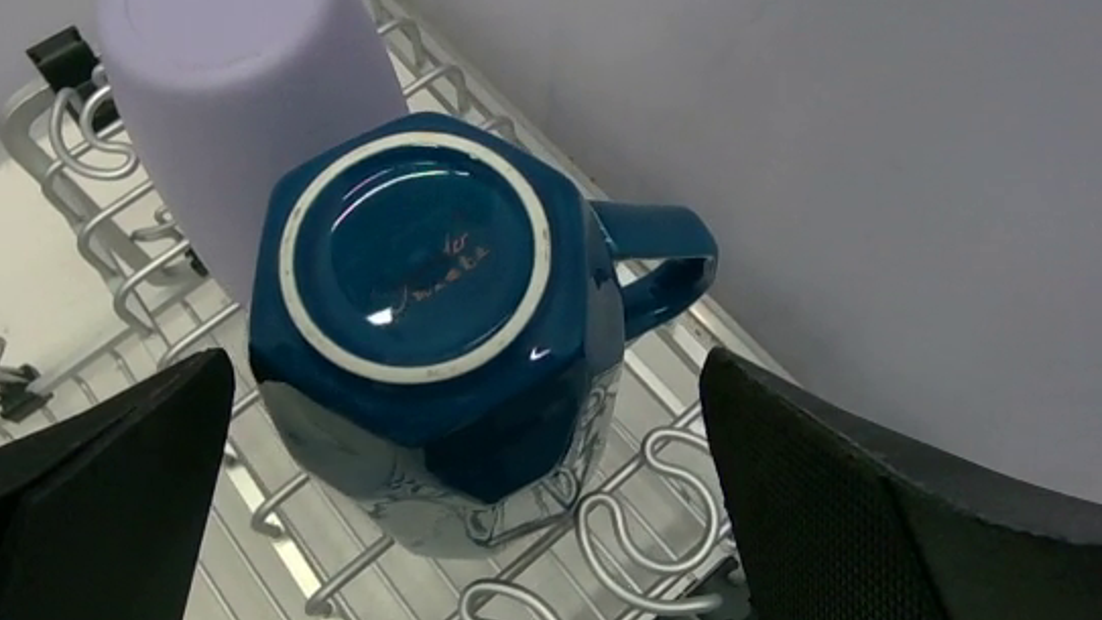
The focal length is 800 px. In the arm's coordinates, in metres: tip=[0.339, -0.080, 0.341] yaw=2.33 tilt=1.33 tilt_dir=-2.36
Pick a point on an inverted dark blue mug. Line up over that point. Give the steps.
Inverted dark blue mug: at (432, 295)
Where the gripper would land: (460, 352)
Gap right in the image ~ -0.004 m
Gap up in the image ~ 0.003 m
Image right, in the arm's axes = (cos(yaw), sin(yaw)) = (cos(2.33), sin(2.33)) = (-0.688, 0.725)
Image up, in the arm's axes = (-sin(yaw), cos(yaw)) = (-0.725, -0.688)
Move = gap right * image right + gap up * image up = -0.004 * (-0.688, 0.725) + 0.003 * (-0.725, -0.688) = (0.001, -0.005) m
Goal = tip + move = (0.339, -0.080) + (0.001, -0.005) = (0.340, -0.085) m
Distance to move = sqrt(0.001**2 + (-0.005)**2) = 0.005 m
Already lined up (within 0.02 m)? 0.005 < 0.02, so yes
